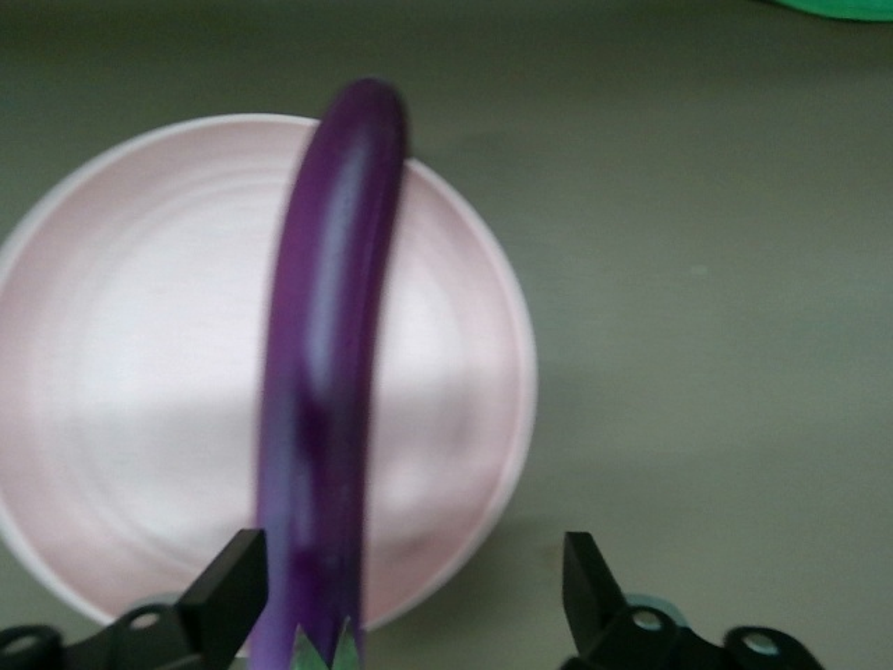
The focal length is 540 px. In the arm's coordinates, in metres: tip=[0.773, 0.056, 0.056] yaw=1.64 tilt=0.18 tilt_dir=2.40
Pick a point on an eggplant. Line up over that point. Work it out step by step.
Eggplant: at (342, 205)
Spot straight below the gripper: (408, 502)
Offset right in the image ≈ -0.023 m
Offset up in the image ≈ 0.109 m
Image right, in the arm's axes = (cos(yaw), sin(yaw)) = (cos(1.64), sin(1.64)) = (-0.069, 0.998)
Image up, in the arm's axes = (-sin(yaw), cos(yaw)) = (-0.998, -0.069)
Move = offset right × image right + offset up × image up = -0.023 × (-0.069, 0.998) + 0.109 × (-0.998, -0.069) = (-0.107, -0.030) m
New position = tip + move = (0.773, 0.056) + (-0.107, -0.030) = (0.666, 0.026) m
Distance to move = √((-0.107)² + (-0.030)²) = 0.111 m
Lined up before moving (within 0.02 m)? 0.111 ≥ 0.02, so no
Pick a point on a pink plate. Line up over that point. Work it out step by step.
Pink plate: at (134, 272)
Spot straight below the gripper: (408, 502)
Offset right in the image ≈ -0.105 m
Offset up in the image ≈ 0.092 m
Image right, in the arm's axes = (cos(yaw), sin(yaw)) = (cos(1.64), sin(1.64)) = (-0.069, 0.998)
Image up, in the arm's axes = (-sin(yaw), cos(yaw)) = (-0.998, -0.069)
Move = offset right × image right + offset up × image up = -0.105 × (-0.069, 0.998) + 0.092 × (-0.998, -0.069) = (-0.085, -0.111) m
New position = tip + move = (0.773, 0.056) + (-0.085, -0.111) = (0.688, -0.055) m
Distance to move = √((-0.085)² + (-0.111)²) = 0.140 m
Lined up before moving (within 0.02 m)? 0.140 ≥ 0.02, so no
